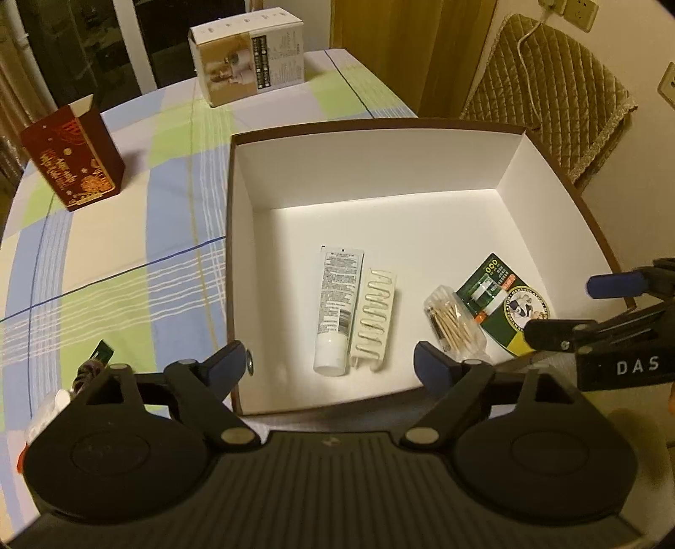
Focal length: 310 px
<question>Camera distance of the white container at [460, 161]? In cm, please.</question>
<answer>34.2 cm</answer>
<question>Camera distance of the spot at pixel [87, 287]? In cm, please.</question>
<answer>31.1 cm</answer>
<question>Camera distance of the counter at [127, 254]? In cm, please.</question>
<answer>33.8 cm</answer>
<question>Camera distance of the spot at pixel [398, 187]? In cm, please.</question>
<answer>36.9 cm</answer>
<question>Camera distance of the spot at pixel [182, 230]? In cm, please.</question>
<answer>35.5 cm</answer>
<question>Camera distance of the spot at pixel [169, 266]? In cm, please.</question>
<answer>33.1 cm</answer>
